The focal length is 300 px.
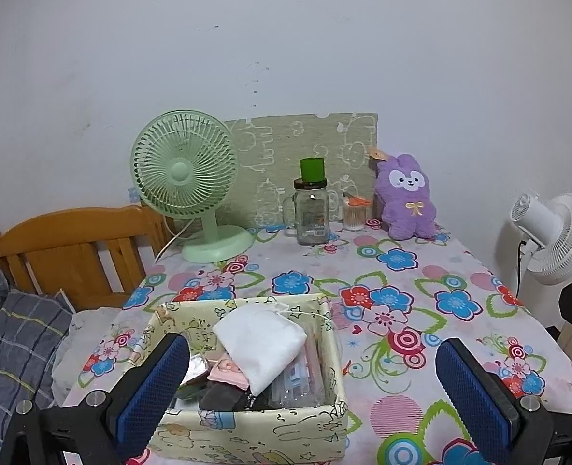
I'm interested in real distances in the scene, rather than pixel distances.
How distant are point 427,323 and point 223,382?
29.6 centimetres

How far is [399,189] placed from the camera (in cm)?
64.6

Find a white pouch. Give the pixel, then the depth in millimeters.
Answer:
(262, 345), 244 millimeters

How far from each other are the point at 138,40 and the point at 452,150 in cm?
90.4

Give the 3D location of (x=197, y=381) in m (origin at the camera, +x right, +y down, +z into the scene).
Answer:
(-0.088, 0.142, 0.253)

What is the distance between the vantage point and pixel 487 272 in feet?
1.57

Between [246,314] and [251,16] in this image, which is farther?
[251,16]

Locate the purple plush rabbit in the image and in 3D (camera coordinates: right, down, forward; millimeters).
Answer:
[406, 197], at (272, -82, 637)

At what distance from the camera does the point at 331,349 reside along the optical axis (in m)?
0.24

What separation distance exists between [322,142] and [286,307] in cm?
51.6

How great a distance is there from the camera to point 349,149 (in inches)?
28.40

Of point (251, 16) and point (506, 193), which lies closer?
point (251, 16)

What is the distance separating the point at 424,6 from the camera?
1.815 feet

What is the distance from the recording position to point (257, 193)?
2.516 feet

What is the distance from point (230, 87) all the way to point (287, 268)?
45.8 cm

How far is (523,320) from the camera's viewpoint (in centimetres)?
33.8

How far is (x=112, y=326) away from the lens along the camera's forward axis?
43.9 cm

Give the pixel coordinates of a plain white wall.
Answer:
(307, 34)

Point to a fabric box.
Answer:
(255, 437)

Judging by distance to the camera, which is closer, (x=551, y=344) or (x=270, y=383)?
(x=270, y=383)

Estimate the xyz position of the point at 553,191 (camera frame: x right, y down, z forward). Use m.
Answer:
(0.937, -0.168, 0.725)
